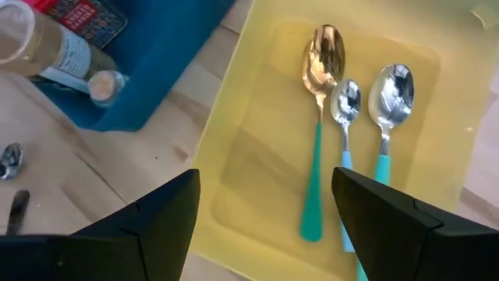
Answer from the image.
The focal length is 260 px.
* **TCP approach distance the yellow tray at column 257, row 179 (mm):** 132
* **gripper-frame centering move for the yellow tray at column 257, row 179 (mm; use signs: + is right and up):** -1, -74
